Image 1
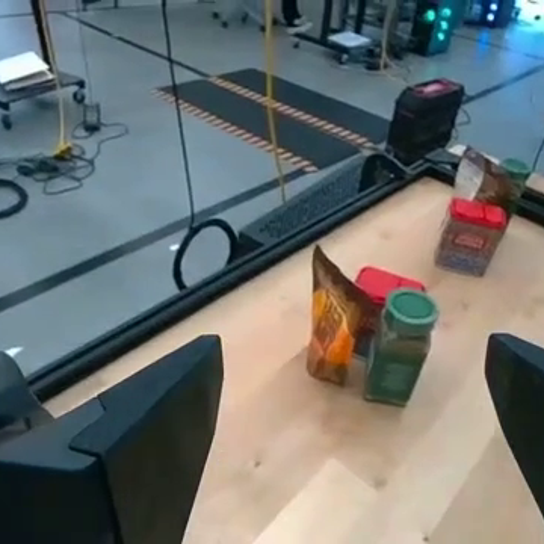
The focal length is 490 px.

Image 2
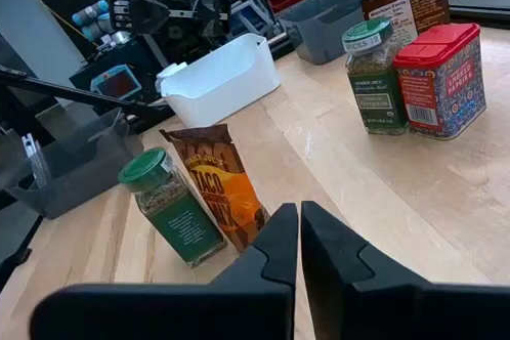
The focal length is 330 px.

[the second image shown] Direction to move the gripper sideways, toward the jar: left.
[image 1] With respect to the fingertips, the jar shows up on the right side of the frame.
